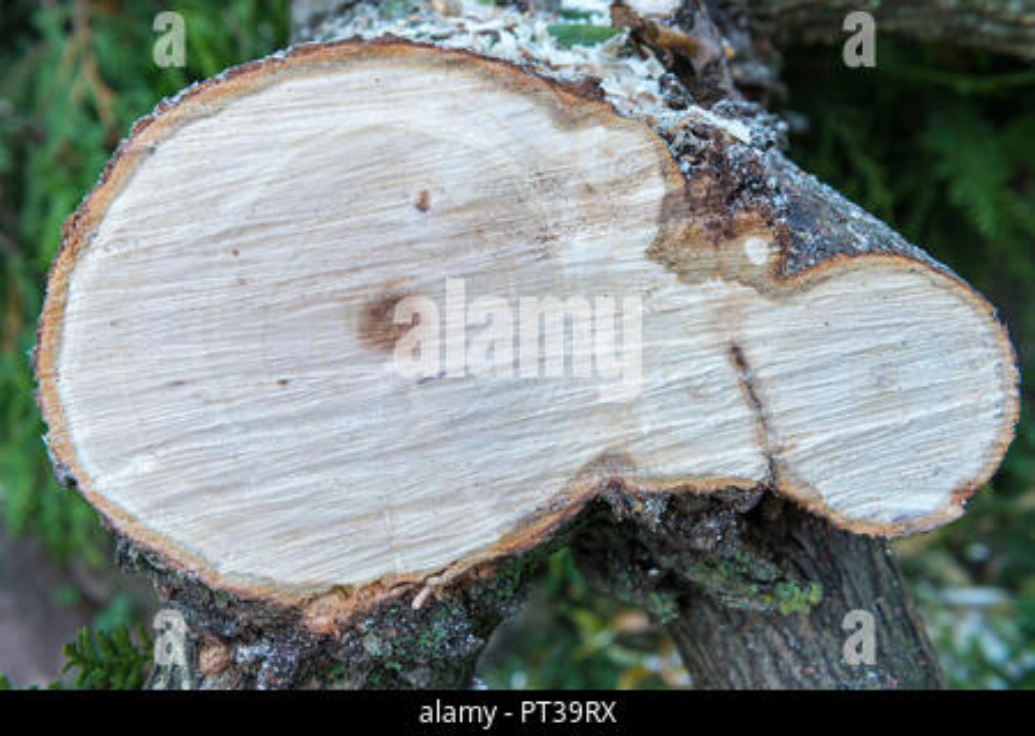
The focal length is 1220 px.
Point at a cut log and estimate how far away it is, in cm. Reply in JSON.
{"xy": [424, 353], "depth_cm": 40.7}
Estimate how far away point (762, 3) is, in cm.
58.2
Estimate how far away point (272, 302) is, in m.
0.398
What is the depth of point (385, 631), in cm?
43.7
